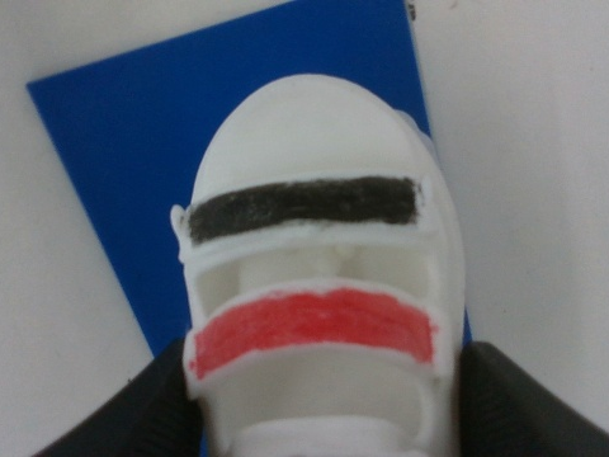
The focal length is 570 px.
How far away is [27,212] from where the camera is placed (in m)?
0.157

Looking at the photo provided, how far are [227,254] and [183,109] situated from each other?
74 millimetres

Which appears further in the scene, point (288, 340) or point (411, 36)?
point (411, 36)

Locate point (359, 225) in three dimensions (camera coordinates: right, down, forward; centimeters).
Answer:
(0.9, -0.1, 9.5)

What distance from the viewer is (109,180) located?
159 millimetres

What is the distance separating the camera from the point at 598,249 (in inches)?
7.63

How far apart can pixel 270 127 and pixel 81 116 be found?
0.067 metres

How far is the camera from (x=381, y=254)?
0.096 m

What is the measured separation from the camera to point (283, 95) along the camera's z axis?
0.118m

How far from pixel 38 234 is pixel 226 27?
0.077m

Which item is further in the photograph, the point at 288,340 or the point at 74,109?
the point at 74,109

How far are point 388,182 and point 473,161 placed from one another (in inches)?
3.49

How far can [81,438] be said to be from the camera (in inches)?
3.08

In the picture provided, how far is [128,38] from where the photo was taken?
0.490ft

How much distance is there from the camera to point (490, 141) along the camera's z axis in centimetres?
17.5

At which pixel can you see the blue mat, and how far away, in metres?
(146, 166), 0.159 metres

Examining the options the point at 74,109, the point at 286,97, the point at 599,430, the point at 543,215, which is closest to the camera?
the point at 599,430

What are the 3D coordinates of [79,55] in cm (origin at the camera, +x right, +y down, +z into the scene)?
(-5.8, -4.5, 14.9)
